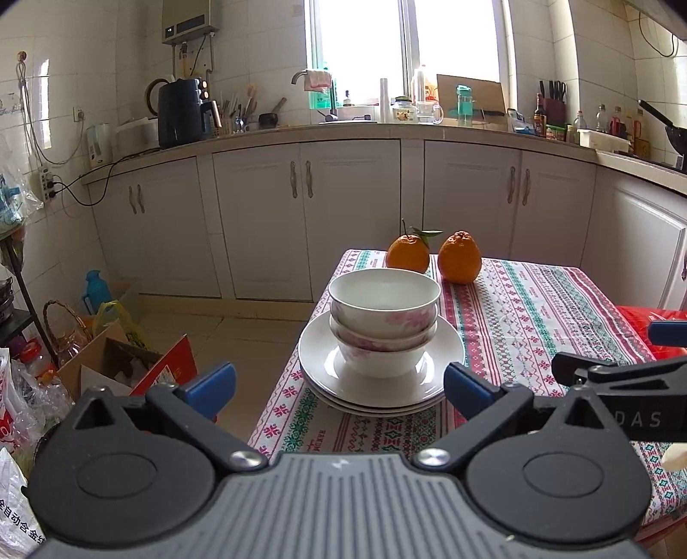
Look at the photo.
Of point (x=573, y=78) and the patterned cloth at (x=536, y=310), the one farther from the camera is point (x=573, y=78).
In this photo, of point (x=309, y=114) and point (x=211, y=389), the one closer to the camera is point (x=211, y=389).
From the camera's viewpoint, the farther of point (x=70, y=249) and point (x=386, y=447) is point (x=70, y=249).
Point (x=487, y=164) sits 102.8 cm from the camera.
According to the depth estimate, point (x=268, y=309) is 146.2 cm from the camera.
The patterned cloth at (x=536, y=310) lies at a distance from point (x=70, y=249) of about 188.4 cm.
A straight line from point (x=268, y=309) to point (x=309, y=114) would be 100.4 cm long.
